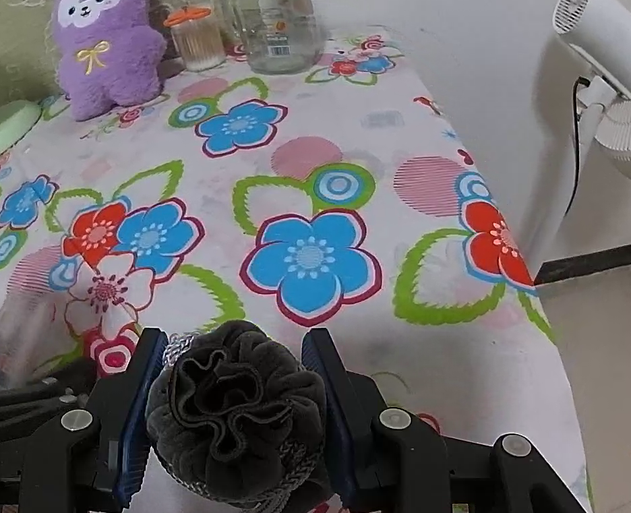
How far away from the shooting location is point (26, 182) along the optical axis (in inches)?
13.49

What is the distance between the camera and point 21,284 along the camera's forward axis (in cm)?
24.9

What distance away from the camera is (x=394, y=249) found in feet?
0.789

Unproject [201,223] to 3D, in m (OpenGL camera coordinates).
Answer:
(-0.077, 0.022, -0.272)

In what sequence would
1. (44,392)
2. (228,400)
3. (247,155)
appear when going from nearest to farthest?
(228,400)
(44,392)
(247,155)

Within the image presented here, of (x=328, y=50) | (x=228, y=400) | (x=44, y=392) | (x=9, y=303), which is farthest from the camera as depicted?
(x=328, y=50)

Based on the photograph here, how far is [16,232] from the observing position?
0.959ft

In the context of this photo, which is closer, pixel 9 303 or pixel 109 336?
pixel 109 336

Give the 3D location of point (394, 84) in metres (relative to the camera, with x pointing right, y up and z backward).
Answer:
(0.082, 0.162, -0.373)

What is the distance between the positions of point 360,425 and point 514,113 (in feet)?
2.304

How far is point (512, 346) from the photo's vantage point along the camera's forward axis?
191 mm

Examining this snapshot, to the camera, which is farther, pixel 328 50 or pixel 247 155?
pixel 328 50

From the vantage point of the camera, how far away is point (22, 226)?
29.8cm

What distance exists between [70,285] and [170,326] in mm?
90

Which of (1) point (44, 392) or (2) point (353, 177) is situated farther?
(2) point (353, 177)

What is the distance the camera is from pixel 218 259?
249 mm

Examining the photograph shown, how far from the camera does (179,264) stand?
25.0cm

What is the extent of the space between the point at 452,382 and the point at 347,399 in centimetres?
11.5

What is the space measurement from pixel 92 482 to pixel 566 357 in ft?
3.665

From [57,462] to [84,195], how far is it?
314mm

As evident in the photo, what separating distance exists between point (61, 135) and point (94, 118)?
0.151ft

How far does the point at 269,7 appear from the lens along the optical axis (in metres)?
0.358

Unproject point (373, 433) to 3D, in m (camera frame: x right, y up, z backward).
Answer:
(0.013, -0.035, -0.079)
